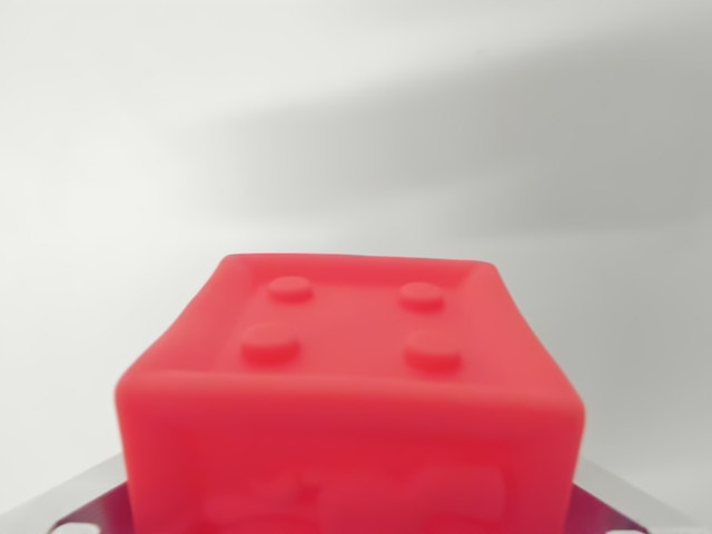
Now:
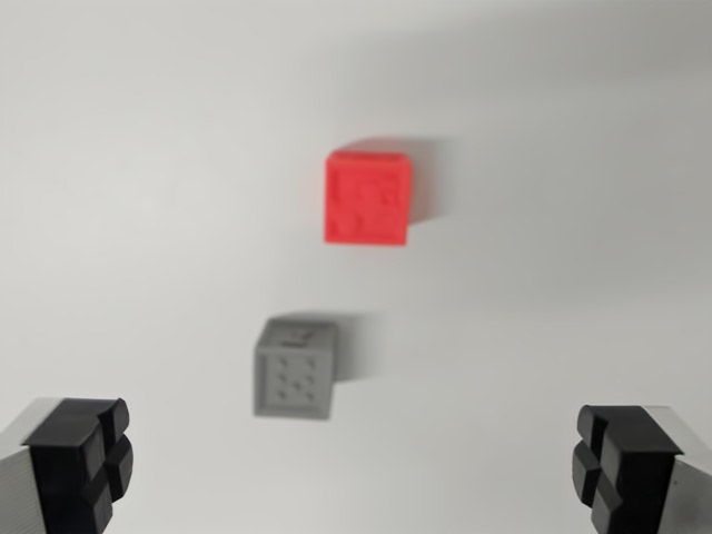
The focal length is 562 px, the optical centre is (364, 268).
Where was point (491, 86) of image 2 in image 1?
out of view
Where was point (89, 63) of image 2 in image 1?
out of view
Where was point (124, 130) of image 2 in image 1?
out of view
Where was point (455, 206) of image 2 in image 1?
[554, 163]
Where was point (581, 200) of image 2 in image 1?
out of view
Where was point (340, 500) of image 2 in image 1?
out of view
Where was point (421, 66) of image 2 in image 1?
out of view
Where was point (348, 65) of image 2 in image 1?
out of view
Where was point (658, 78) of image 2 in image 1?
out of view
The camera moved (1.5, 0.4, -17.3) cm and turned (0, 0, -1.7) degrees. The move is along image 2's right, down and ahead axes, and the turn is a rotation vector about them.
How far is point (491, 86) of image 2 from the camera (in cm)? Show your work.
Same point in image 1: out of view, so can't triangulate
Depth ~ 38.6 cm
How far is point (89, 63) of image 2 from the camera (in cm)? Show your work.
Same point in image 1: out of view, so can't triangulate
Depth ~ 38.4 cm
